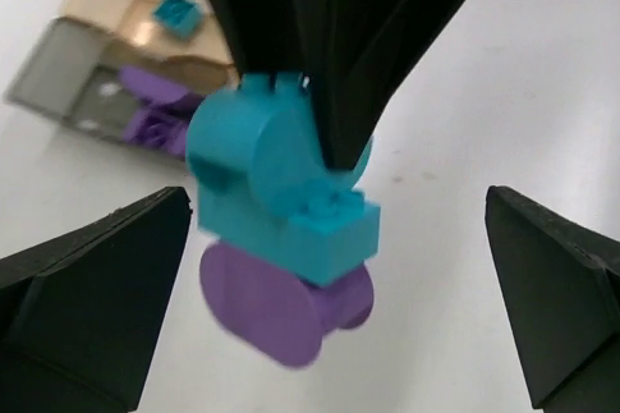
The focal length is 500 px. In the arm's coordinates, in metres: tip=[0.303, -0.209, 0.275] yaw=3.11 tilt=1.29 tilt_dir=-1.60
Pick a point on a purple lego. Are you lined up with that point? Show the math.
Purple lego: at (285, 315)
Where the gripper would land if it went straight down: (335, 210)
Offset right in the picture ≈ -0.018 m
Offset up in the picture ≈ -0.031 m
Picture right, in the arm's axes = (cos(yaw), sin(yaw)) = (cos(3.11), sin(3.11)) = (-1.000, 0.032)
Picture up, in the arm's axes = (-sin(yaw), cos(yaw)) = (-0.032, -1.000)
Move = offset right × picture right + offset up × picture up = -0.018 × (-1.000, 0.032) + (-0.031) × (-0.032, -1.000) = (0.019, 0.030) m
Target = tip + move = (0.303, -0.209) + (0.019, 0.030) = (0.322, -0.179) m
Length of the move = √(0.019² + 0.030²) = 0.036 m
Lined up (within 0.02 m)? 0.036 ≥ 0.02, so no
